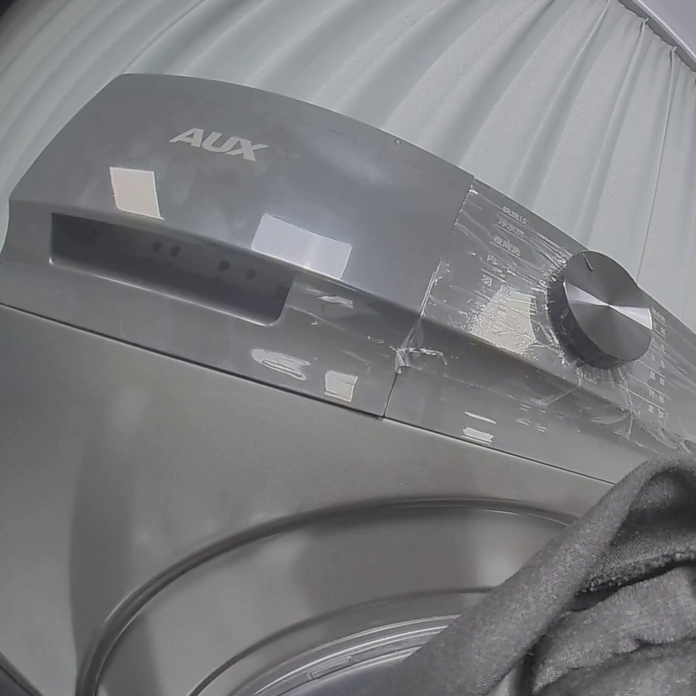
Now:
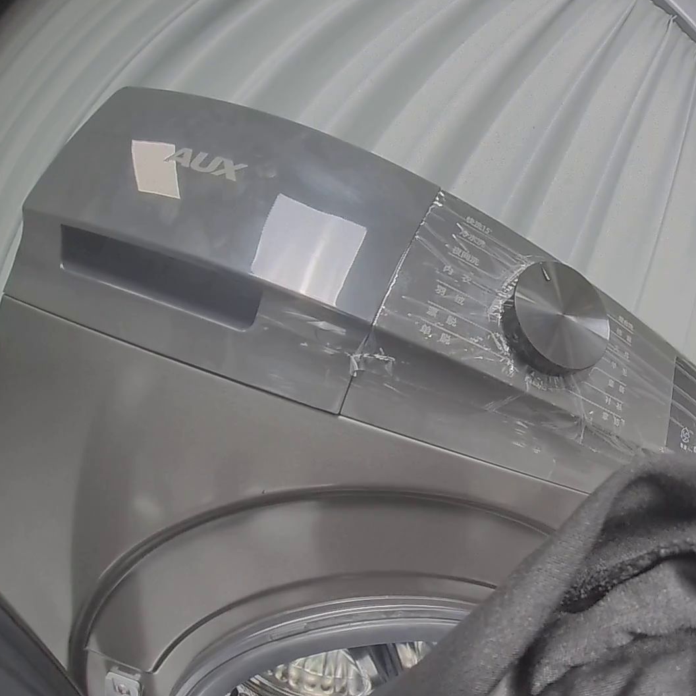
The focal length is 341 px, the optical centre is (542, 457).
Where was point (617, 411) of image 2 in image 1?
[661, 404]
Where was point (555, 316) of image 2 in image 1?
[601, 307]
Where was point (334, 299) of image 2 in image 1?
[375, 287]
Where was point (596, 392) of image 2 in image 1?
[641, 384]
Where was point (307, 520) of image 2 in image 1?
[346, 540]
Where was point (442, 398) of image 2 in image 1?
[493, 396]
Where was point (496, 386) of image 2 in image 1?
[548, 381]
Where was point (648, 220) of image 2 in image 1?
[636, 221]
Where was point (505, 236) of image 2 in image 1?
[541, 226]
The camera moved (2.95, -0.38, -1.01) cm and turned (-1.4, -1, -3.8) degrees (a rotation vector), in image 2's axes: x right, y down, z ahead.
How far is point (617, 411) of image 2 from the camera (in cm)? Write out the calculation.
Match in image 1: (661, 404)
Lens distortion: small
Without the rotation = (661, 404) rotated by (1.4, 1, 3.8) degrees = (672, 403)
Parallax in x = 672 − 617 = 55 px
Pixels from centre = 672 − 542 = 130 px
Depth = (focal length × move right − pixels from centre × move ahead) ÷ parallax = (341 × 2.95 − 130 × (-1.01)) ÷ 55 = (1005.95 − (-131.3)) ÷ 55 = 1137.25 ÷ 55 = 20.7 cm
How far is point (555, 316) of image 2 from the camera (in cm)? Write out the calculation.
Match in image 1: (601, 307)
Lens distortion: too large to triangulate
Depth ≈ 16.0 cm
